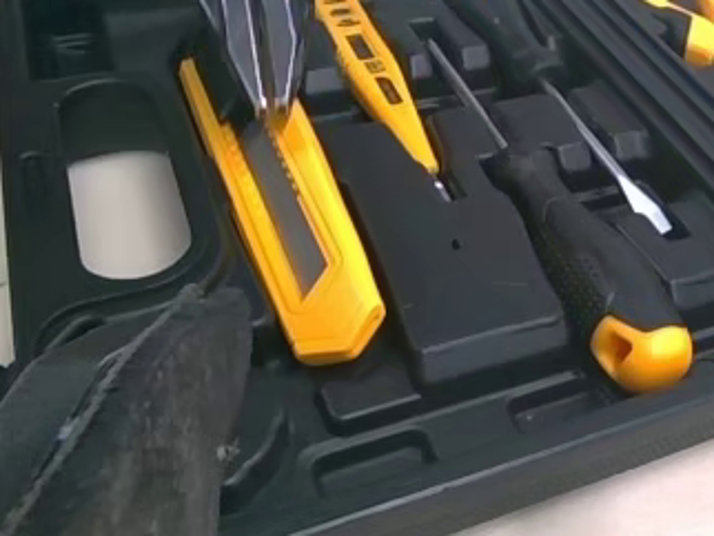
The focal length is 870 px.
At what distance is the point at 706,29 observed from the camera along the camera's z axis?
0.29 metres

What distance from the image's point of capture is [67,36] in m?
0.31

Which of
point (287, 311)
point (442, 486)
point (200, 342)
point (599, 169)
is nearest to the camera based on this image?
point (200, 342)

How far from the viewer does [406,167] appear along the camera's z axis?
24.7cm

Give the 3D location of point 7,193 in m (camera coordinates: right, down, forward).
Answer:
(-0.085, -0.019, 0.231)

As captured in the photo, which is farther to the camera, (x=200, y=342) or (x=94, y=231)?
(x=94, y=231)

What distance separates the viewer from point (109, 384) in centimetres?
7.3

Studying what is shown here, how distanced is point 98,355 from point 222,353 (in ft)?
0.07

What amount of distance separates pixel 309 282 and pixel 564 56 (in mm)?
136

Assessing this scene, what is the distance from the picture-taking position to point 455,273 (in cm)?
21.7

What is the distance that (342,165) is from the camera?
0.813ft

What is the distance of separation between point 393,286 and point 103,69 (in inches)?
5.53

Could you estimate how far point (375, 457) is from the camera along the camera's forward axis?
198mm

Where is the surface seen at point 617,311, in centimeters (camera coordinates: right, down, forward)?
(6.1, 1.0, 20.1)

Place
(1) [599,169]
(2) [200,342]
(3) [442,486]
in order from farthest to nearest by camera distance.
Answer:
(1) [599,169], (3) [442,486], (2) [200,342]

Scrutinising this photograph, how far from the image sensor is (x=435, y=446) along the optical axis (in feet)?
0.64

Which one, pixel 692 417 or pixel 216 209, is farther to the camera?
pixel 216 209

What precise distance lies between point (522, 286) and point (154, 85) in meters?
0.13

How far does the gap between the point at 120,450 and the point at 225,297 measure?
37 millimetres

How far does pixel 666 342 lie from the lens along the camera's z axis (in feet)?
0.64

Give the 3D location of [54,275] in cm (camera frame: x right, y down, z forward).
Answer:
(-6.7, 0.1, 21.0)
